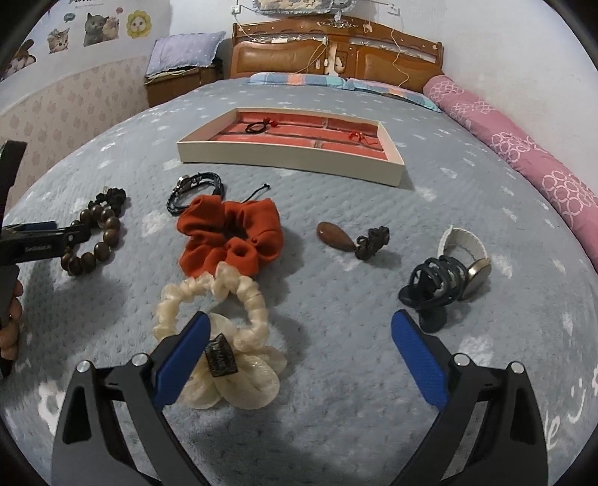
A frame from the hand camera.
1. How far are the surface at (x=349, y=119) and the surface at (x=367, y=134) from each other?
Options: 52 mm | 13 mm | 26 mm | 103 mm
52 mm
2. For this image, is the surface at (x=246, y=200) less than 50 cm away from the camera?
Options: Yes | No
Yes
